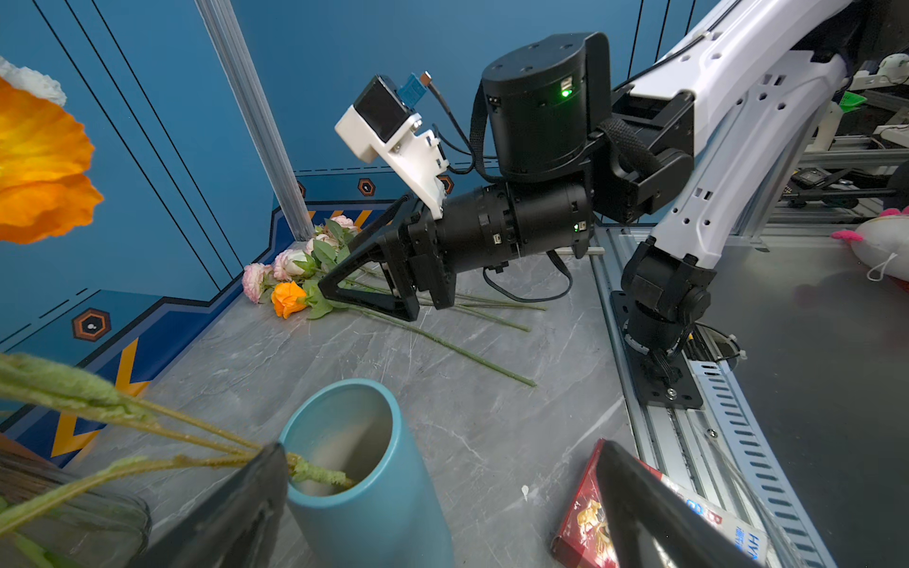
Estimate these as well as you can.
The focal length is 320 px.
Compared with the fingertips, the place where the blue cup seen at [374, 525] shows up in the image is lower.
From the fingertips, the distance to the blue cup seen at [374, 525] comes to 112 millimeters.
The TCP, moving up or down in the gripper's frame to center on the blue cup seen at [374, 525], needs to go 100 millimeters down.
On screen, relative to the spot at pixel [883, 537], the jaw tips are higher.
